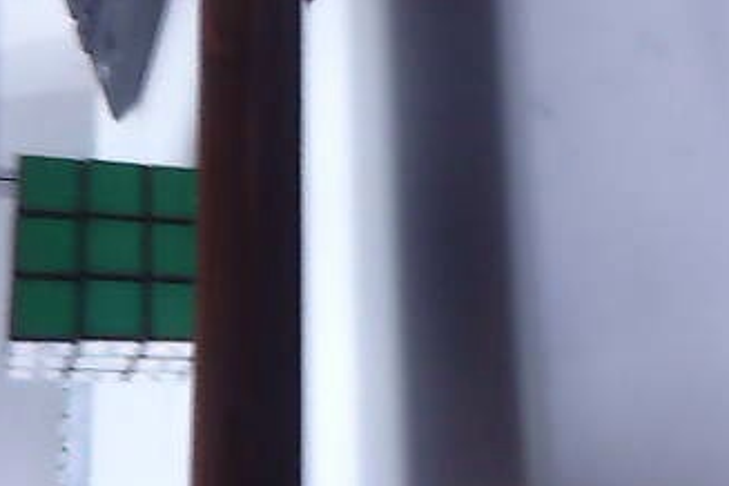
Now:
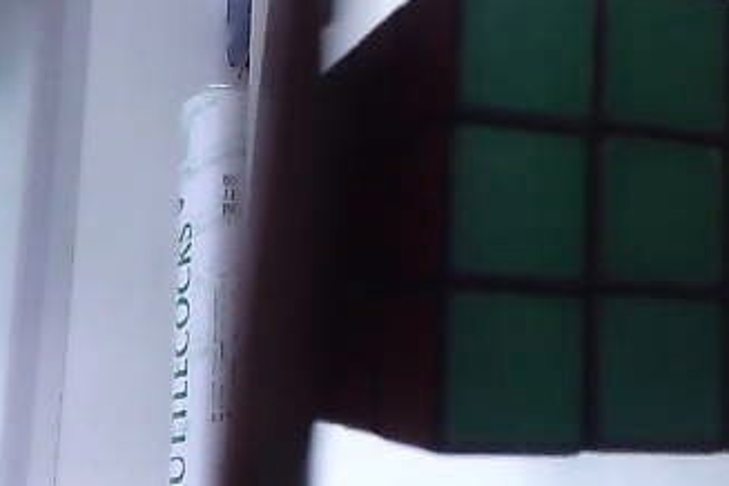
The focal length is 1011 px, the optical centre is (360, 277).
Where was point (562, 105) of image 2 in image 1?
[64, 212]
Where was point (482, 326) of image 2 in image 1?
[27, 296]
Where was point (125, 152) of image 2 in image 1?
hidden
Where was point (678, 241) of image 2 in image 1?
[120, 262]
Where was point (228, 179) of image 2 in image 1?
hidden
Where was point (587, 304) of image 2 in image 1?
[75, 287]
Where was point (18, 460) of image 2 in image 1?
out of view
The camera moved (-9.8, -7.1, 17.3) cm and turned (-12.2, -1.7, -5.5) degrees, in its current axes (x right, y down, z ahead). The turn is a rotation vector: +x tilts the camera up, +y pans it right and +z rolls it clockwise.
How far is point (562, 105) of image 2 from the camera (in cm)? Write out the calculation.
Same point in image 1: (64, 212)
Lens distortion: small
Corrected for the turn = (64, 212) rotated by (12.2, 1.7, 5.5) degrees = (104, -37)
Disparity in x = 104 − 562 = -458 px
Pixels from centre = 104 − 360 = -256 px
Depth = (focal length × move right − pixels from centre × move ahead) / disparity = (1011 × (-9.8) − (-256) × 17.3) / (-458) = (-9907.8 − (-4428.8)) / (-458) = -5479 / (-458) = 12.0 cm
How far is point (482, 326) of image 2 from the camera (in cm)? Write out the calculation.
Same point in image 1: (27, 296)
Lens distortion: small
Corrected for the turn = (27, 296) rotated by (12.2, 1.7, 5.5) degrees = (63, 48)
Disparity in x = 63 − 482 = -419 px
Pixels from centre = 63 − 360 = -297 px
Depth = (focal length × move right − pixels from centre × move ahead) / disparity = (1011 × (-9.8) − (-297) × 17.3) / (-419) = (-9907.8 − (-5138.1)) / (-419) = -4769.7 / (-419) = 11.4 cm
